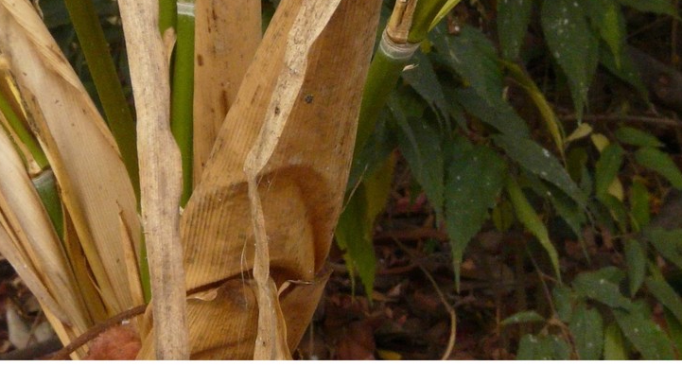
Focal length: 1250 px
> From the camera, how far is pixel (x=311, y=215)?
70.8cm
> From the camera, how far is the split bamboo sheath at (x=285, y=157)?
66.0cm
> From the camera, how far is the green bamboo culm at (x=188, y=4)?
74.3cm
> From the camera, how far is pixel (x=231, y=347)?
72.7cm
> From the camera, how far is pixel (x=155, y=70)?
64.3cm
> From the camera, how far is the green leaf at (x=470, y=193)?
118.5cm
